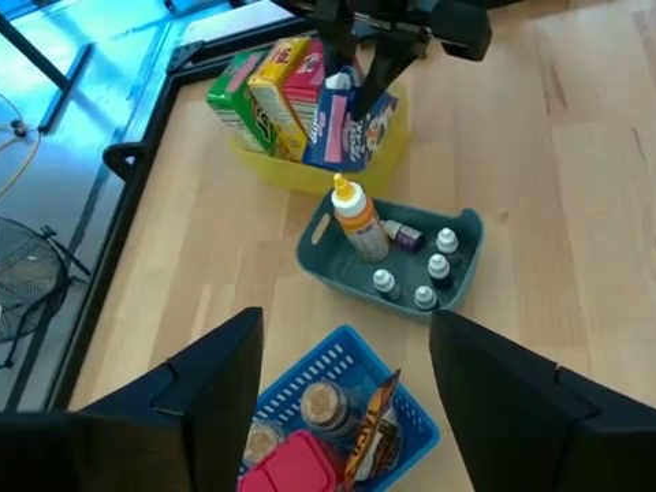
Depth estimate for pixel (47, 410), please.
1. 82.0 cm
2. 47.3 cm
2. 47.3 cm
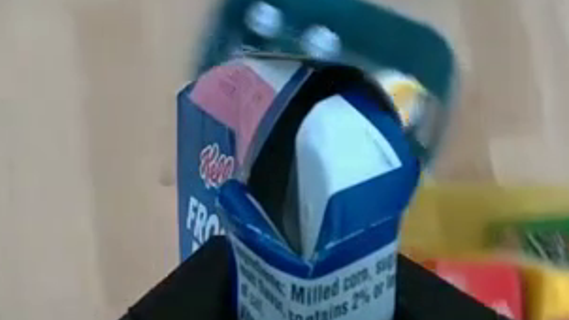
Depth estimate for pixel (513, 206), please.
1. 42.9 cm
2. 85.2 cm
1. 42.9 cm
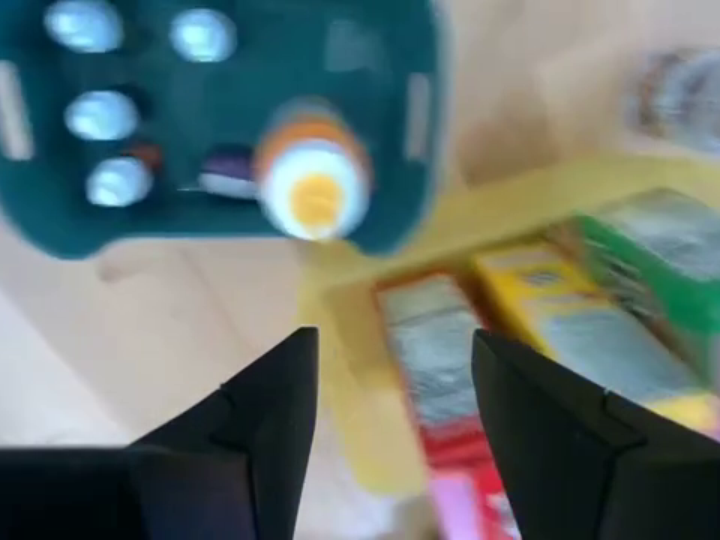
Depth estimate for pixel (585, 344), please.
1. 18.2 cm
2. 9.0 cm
1. 18.2 cm
